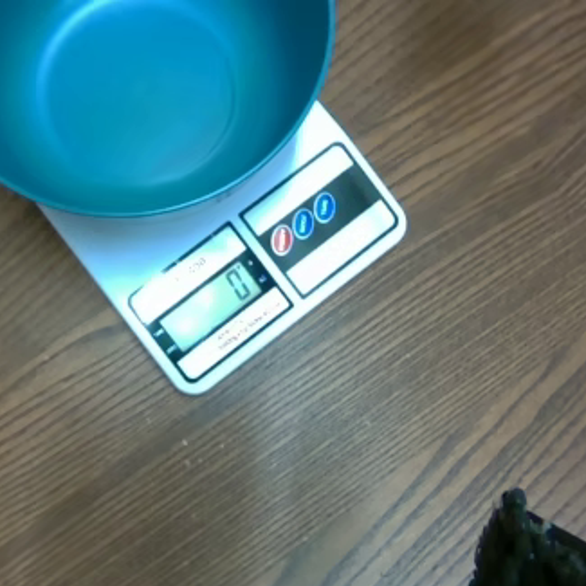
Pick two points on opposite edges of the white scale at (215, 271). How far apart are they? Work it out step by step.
Real size ≈ 15.0 cm
Edges: (115, 305), (343, 133)
Size in the image = √((343 - 115)² + (305 - 133)²) = 286 px
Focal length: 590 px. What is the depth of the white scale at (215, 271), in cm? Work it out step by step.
Distance from the camera = focal length × real size / size in the image = 590 × 15.0 / 286 = 30.9 cm
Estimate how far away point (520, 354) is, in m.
0.317
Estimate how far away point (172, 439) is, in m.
0.311
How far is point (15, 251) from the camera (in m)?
0.325
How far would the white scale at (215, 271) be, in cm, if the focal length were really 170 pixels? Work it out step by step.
Distance from the camera = focal length × real size / size in the image = 170 × 15.0 / 286 = 8.9 cm
